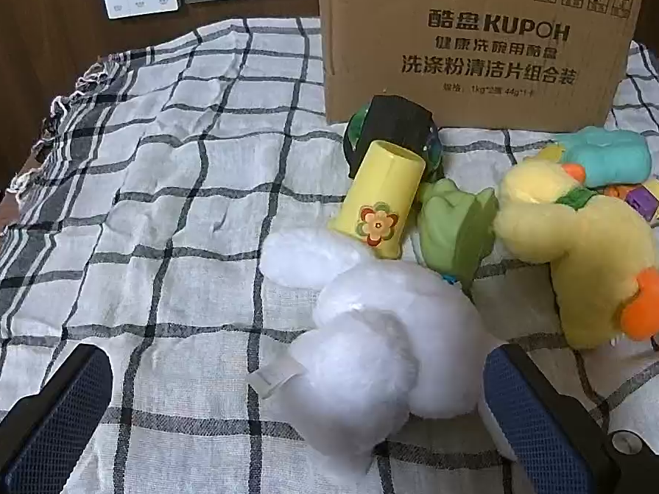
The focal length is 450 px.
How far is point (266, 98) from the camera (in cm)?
36.2
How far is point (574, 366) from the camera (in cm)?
19.0
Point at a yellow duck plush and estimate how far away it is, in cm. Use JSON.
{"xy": [582, 250], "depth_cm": 18.1}
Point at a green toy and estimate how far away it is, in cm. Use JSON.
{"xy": [456, 228], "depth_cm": 20.4}
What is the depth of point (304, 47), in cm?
42.1
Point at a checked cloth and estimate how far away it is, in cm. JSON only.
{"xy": [170, 235], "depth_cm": 26.6}
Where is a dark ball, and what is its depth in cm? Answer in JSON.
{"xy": [394, 121], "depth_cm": 24.8}
